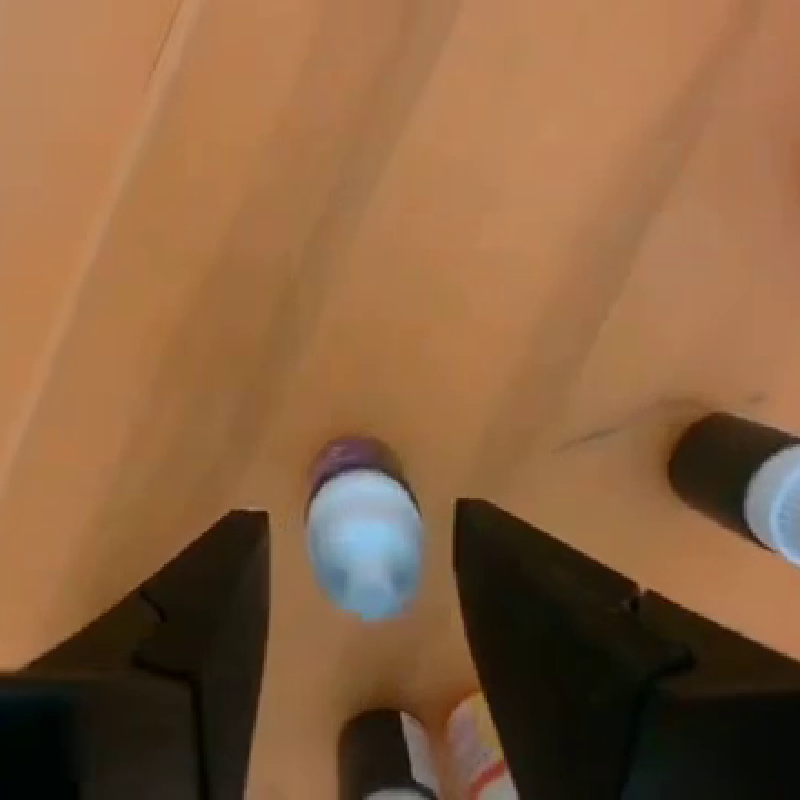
what move, relative to the hand itself, reaches the purple dropper bottle at <361, 518>
(Unit: m) Reply in plain English. Go 0.002 m to the left, 0.010 m up and 0.015 m back.
